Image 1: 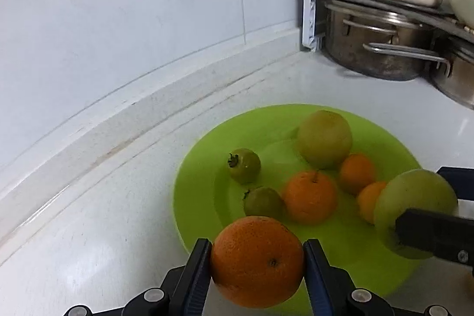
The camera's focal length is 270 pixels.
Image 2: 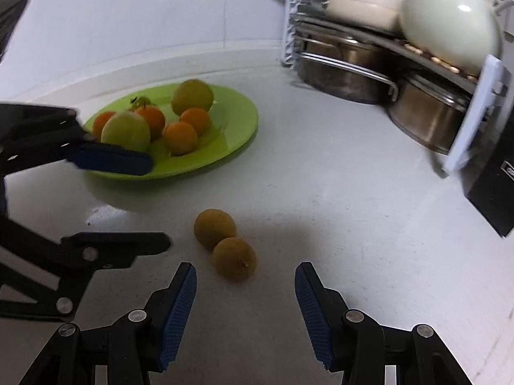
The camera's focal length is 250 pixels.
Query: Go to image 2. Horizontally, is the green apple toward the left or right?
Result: left
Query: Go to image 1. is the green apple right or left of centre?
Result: right
